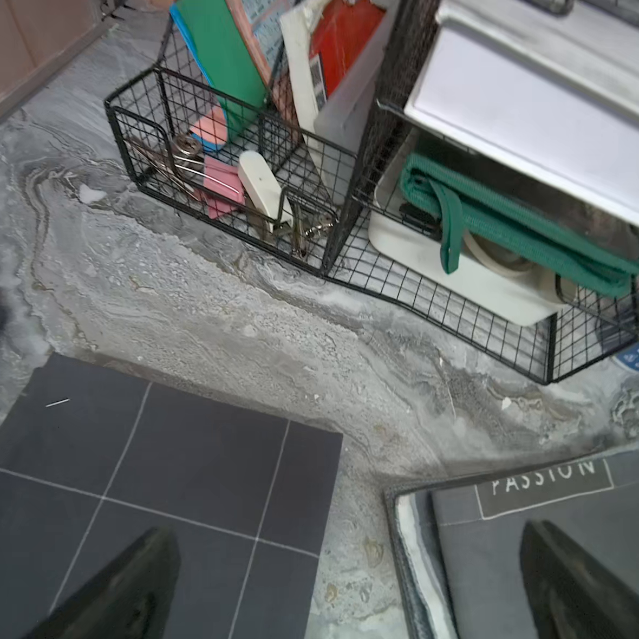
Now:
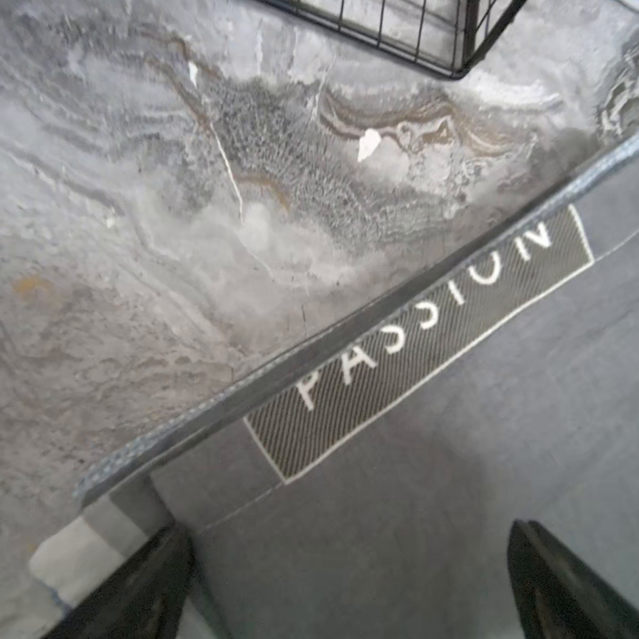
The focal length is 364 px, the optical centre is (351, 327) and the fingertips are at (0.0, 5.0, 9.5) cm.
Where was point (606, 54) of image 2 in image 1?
[613, 386]
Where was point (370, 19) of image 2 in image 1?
[511, 357]
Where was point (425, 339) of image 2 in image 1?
[537, 488]
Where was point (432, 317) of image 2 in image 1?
[541, 481]
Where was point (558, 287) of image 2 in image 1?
[597, 492]
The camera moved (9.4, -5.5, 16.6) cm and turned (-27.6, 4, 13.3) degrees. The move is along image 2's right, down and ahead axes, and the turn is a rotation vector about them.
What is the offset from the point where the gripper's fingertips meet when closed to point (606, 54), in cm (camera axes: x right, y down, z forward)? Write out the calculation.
In image 1: (613, 386)
Lens distortion: small, but non-square pixels can throw off triangulation
Depth ≈ 15.5 cm
Right of the camera ≈ 10.9 cm
Down from the camera ≈ -10.9 cm
From the fingertips = (right, down, depth) - fingertips = (10.9, -10.9, 15.5) - (0.0, 5.0, 9.5) = (10.9, -15.9, 6.0) cm
Would the fingertips close on that exact spot? no
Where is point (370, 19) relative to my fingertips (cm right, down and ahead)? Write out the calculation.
In image 1: (511, 357)
Lens distortion: small, but non-square pixels can throw off triangulation
Depth ≈ 13.3 cm
Right of the camera ≈ 0.7 cm
Down from the camera ≈ -10.5 cm
From the fingertips = (right, down, depth) - fingertips = (0.7, -10.5, 13.3) - (0.0, 5.0, 9.5) = (0.7, -15.5, 3.8) cm
Would the fingertips close on that exact spot? no
